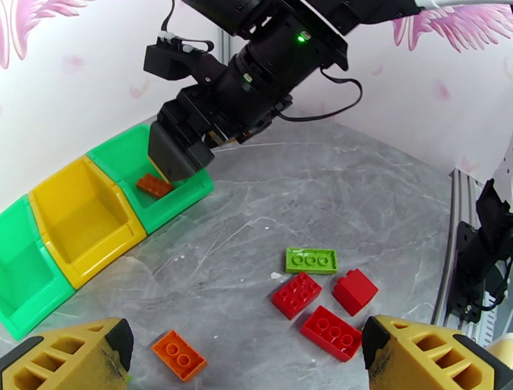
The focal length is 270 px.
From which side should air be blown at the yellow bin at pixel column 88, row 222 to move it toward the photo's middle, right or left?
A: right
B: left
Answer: B
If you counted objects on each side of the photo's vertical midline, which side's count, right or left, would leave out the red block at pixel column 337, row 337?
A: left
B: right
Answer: A
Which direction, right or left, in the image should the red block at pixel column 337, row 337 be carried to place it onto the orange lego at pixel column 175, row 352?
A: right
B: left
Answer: B
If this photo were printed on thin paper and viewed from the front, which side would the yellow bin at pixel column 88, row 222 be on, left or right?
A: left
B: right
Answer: A
